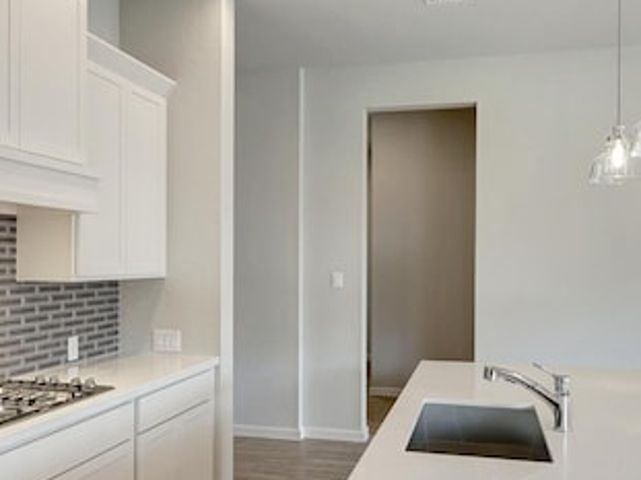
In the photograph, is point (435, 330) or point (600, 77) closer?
point (600, 77)

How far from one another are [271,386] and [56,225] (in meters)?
2.62

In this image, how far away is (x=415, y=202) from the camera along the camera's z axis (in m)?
6.30

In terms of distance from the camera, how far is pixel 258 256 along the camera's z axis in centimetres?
487

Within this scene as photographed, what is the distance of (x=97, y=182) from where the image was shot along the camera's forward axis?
2511mm

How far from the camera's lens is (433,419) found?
224cm

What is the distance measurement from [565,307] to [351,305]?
1514mm

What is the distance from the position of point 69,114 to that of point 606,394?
227 centimetres

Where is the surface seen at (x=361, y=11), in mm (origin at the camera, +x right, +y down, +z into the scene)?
(235, -1314, 3660)

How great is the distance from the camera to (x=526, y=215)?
14.5 feet

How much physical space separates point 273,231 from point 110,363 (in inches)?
80.5

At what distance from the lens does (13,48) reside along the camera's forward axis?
2087 mm

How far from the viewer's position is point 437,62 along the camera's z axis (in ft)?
15.0

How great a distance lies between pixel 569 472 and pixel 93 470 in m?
1.59

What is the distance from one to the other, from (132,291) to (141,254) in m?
0.43

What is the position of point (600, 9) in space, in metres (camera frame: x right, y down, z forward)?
(1.59, -1.31, 3.63)

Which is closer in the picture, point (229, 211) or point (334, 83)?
point (229, 211)

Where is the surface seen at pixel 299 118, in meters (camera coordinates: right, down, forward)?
(-0.16, -0.92, 4.78)

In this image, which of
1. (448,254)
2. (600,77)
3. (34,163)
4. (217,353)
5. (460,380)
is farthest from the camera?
(448,254)

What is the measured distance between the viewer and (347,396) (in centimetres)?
470

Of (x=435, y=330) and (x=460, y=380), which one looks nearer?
(x=460, y=380)

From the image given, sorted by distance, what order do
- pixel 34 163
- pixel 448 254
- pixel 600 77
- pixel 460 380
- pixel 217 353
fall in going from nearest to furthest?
pixel 34 163 < pixel 460 380 < pixel 217 353 < pixel 600 77 < pixel 448 254

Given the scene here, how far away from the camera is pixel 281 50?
4.38 metres
